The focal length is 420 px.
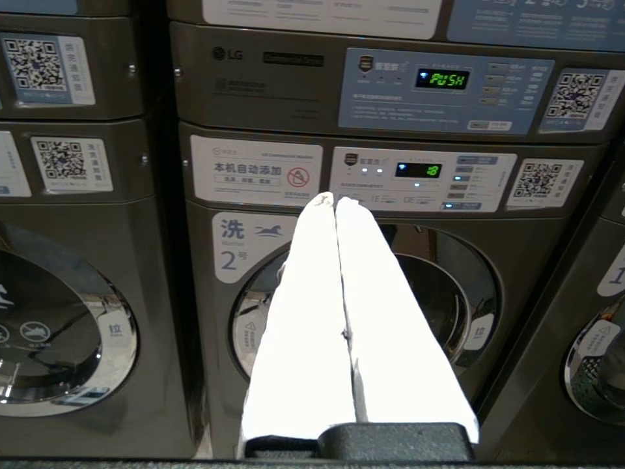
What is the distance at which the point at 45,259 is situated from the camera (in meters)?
0.715

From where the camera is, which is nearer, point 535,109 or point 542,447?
point 535,109

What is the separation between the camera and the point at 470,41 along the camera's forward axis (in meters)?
0.549

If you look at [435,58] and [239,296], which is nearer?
[435,58]

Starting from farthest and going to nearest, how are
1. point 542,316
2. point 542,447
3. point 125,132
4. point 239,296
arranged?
point 542,447
point 542,316
point 239,296
point 125,132

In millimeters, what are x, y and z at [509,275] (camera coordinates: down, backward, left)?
(78, -815, -369)

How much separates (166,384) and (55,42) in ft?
2.375

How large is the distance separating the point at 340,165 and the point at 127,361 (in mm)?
614

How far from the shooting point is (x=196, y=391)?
1.069m

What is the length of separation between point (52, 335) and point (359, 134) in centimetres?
71.3

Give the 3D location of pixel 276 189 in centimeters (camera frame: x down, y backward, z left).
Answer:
(-7.0, -65.4, 5.7)

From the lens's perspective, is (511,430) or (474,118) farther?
(511,430)

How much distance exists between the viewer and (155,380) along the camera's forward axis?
93.4cm

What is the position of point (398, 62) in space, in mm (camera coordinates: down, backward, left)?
(-222, -554, -110)

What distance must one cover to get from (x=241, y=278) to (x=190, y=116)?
0.297m

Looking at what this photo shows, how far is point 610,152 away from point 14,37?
0.896 meters

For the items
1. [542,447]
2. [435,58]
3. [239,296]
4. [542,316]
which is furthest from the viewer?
[542,447]

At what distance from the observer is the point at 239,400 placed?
0.970 m

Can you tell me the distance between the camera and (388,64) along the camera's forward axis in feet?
1.821

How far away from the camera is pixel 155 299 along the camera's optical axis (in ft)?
2.644

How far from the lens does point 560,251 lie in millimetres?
839

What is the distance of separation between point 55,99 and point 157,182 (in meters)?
0.186

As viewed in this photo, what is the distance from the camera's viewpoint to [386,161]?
637 mm
